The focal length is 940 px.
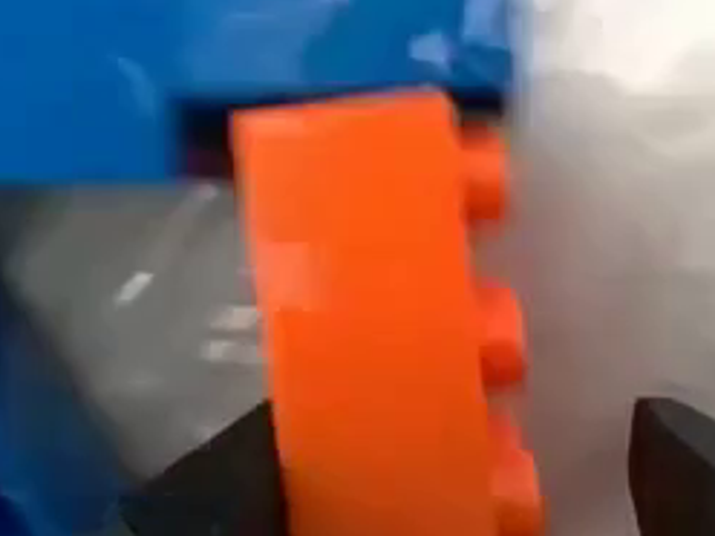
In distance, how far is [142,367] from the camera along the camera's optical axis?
0.124 meters

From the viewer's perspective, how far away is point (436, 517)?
0.081 metres

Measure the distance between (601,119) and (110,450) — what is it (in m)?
0.075

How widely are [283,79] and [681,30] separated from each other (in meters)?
0.054

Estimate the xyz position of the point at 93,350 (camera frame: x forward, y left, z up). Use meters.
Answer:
(0.124, 0.035, -0.011)

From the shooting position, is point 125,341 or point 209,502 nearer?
point 209,502

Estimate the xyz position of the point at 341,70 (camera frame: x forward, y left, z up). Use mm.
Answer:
(82, 1, 17)

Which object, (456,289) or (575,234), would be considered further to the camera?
(575,234)

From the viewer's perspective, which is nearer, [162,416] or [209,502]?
[209,502]

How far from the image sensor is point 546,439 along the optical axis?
0.383 feet

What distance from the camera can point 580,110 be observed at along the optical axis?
113mm

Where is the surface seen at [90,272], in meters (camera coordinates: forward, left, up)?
(0.123, 0.035, -0.001)

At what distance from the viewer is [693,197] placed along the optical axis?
0.367ft

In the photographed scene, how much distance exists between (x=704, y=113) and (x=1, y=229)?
0.090 m

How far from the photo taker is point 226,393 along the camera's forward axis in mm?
122

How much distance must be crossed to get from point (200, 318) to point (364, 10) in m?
0.054

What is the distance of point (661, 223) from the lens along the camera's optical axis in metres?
0.113

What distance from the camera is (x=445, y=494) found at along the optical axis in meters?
0.081

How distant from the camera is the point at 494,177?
3.19 inches
